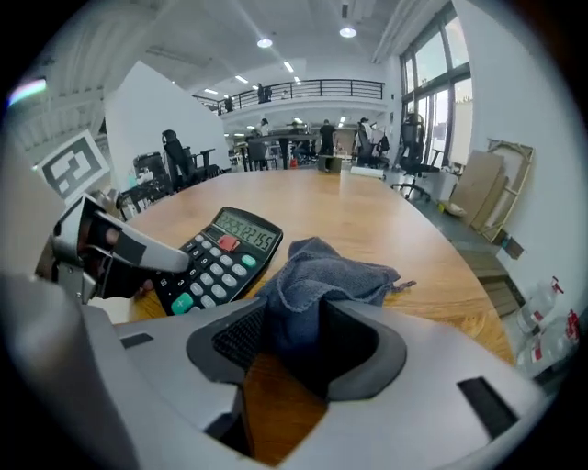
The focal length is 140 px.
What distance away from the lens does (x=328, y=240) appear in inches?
8.08

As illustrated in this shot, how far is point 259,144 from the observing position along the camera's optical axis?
2.347 metres

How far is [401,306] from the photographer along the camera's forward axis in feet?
0.351

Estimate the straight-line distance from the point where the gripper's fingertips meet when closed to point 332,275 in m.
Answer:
0.042

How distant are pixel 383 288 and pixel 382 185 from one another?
509mm

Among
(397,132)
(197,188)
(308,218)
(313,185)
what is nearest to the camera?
(308,218)

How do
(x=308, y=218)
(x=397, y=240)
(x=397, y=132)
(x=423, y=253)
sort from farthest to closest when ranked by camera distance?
(x=397, y=132) > (x=308, y=218) > (x=397, y=240) > (x=423, y=253)

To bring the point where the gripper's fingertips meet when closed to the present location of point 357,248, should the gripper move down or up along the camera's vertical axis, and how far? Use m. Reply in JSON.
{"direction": "up", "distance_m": 0.029}

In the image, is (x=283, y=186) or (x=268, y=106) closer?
(x=283, y=186)

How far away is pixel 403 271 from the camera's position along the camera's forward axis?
0.143 m

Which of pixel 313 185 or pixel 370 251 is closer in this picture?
pixel 370 251

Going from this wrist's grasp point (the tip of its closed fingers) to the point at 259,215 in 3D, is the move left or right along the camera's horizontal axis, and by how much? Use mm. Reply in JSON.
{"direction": "left", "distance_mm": 67}

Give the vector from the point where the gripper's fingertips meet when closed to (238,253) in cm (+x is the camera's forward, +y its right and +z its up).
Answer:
(4.0, -5.5, 2.8)

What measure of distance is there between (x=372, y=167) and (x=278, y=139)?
2.312 metres

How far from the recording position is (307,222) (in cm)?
25.5

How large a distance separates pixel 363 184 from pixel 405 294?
0.472 m

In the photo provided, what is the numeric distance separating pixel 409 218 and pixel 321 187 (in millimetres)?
281

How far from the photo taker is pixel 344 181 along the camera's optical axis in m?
0.526

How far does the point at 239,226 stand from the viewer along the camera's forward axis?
167 mm

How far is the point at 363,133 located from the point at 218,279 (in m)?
3.375

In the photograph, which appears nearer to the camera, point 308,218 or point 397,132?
point 308,218

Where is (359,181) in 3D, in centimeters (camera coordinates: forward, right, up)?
(52.6, 27.0, 20.8)

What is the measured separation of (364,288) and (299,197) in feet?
0.998

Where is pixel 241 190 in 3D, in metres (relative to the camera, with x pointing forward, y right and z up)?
(0.481, -0.196, 0.151)

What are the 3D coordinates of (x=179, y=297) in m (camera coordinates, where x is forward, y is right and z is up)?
(0.104, -0.112, -0.065)

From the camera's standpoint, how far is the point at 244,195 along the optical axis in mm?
425

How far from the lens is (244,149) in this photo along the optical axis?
2858 mm
